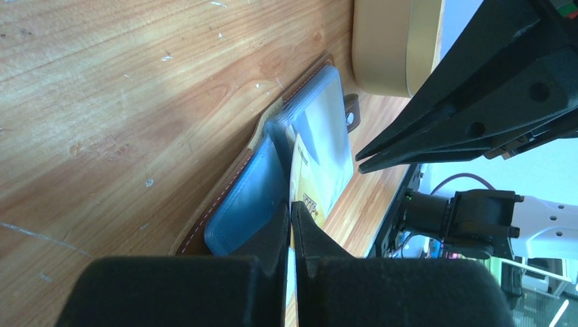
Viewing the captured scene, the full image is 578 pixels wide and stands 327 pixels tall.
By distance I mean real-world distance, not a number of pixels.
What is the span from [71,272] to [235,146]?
78 mm

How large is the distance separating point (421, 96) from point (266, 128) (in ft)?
0.289

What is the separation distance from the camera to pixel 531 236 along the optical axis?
0.327 meters

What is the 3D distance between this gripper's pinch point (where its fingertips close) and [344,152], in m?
0.078

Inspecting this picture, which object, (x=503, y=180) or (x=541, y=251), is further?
(x=503, y=180)

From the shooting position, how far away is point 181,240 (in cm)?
12.3

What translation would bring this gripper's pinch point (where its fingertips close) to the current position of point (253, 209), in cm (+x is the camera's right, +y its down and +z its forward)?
(-1.8, 0.2, -1.0)

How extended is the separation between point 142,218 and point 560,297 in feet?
15.298

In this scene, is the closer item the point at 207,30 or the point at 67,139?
the point at 67,139

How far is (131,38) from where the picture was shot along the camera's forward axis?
9.3 cm

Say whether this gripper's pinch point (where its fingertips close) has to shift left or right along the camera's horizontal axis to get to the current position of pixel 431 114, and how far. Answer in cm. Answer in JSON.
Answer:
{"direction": "right", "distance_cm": 7.6}

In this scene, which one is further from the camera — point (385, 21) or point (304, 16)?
point (385, 21)

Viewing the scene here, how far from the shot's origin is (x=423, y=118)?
0.165m

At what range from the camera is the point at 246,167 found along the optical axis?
13.6 cm

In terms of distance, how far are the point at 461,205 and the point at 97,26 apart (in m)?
0.425

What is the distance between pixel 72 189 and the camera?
0.285ft

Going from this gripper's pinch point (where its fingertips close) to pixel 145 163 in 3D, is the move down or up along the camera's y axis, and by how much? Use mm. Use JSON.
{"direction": "up", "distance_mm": 20}

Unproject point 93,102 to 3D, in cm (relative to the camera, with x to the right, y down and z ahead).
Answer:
(-6.0, -1.9, 8.7)

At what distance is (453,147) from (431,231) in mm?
276

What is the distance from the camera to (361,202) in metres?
0.310

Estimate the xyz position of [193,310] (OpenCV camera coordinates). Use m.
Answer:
(-0.010, 0.015, 0.030)

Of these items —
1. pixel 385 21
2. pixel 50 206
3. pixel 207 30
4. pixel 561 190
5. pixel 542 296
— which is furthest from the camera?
pixel 542 296

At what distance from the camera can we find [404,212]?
1.411ft

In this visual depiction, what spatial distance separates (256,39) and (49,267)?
0.386ft

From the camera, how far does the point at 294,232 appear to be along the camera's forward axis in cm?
9.9

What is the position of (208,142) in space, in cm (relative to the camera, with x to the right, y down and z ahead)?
(-3.7, -1.0, 12.7)

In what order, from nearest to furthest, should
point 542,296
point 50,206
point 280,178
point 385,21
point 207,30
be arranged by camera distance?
point 50,206 < point 207,30 < point 280,178 < point 385,21 < point 542,296
